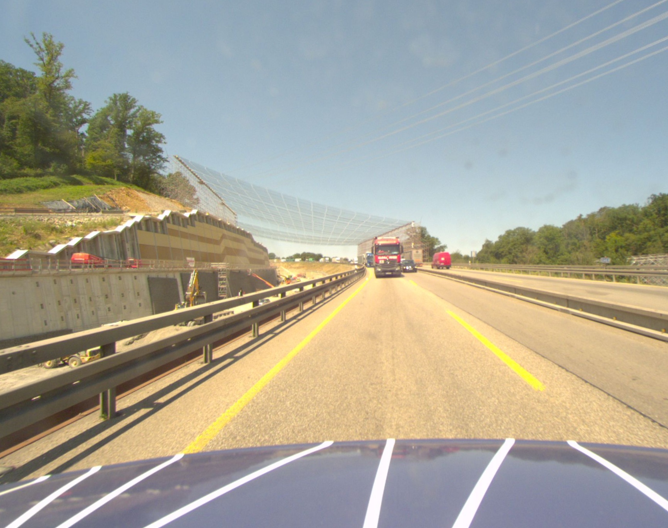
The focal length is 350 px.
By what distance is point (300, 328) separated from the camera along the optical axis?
9.35 metres

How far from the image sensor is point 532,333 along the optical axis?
7.07 metres

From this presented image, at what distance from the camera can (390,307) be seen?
12458 millimetres

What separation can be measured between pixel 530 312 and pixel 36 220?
5891cm

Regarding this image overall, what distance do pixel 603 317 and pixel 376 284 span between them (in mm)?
17760

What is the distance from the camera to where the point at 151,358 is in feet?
14.2

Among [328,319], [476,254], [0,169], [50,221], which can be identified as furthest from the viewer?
[0,169]

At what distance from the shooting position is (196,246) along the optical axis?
8552 centimetres

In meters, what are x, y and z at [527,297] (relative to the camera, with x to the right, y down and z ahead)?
(6.86, 1.19, 11.35)

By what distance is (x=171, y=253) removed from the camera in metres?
72.9

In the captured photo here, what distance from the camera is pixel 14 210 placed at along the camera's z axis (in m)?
61.1

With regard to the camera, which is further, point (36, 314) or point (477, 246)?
point (477, 246)

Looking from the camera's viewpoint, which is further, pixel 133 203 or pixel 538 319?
pixel 133 203

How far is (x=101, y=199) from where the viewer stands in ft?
246

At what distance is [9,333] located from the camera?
3611 cm

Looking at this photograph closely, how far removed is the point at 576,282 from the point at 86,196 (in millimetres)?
81293

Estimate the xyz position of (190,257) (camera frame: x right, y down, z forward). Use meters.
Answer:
(-24.97, -1.14, 70.25)

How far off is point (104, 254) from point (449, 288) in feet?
173

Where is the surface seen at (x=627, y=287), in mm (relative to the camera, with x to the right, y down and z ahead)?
(14234, 1113, 14806)

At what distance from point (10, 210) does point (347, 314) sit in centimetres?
6848

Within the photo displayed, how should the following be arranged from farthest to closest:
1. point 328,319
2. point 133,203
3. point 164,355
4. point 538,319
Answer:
point 133,203 → point 328,319 → point 538,319 → point 164,355

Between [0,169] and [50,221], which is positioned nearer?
[50,221]

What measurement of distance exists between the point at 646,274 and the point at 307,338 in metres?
17.1
